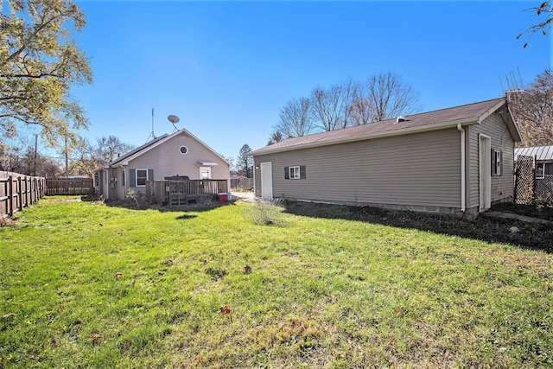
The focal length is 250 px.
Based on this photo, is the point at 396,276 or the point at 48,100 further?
the point at 48,100

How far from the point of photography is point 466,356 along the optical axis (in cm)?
209

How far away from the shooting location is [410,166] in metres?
8.52

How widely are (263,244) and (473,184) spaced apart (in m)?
6.83

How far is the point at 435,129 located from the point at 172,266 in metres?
8.29

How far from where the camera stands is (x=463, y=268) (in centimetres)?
393

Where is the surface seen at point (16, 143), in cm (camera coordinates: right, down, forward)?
(-2581, -404, 2480)

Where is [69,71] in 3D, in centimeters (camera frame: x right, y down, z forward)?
(-986, -539, 1188)

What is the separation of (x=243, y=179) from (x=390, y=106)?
18.2 metres

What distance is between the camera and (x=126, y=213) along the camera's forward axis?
998 cm

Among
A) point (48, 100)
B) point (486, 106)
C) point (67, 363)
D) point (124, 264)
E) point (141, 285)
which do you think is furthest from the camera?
point (48, 100)

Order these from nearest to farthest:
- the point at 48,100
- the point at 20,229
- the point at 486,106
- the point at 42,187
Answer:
the point at 20,229, the point at 486,106, the point at 48,100, the point at 42,187

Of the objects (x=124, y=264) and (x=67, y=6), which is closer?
(x=124, y=264)

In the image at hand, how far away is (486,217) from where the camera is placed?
7.76m

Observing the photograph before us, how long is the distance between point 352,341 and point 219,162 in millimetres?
18282

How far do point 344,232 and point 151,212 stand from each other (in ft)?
26.3

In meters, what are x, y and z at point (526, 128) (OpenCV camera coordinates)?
(19.42, -4.36, 19.36)

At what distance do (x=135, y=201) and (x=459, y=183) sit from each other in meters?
15.3

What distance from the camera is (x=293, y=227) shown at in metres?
6.85

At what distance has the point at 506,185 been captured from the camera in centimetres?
1058

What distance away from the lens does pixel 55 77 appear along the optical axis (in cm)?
1167

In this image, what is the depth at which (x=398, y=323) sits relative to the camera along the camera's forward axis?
2.54m

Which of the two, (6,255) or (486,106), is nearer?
(6,255)
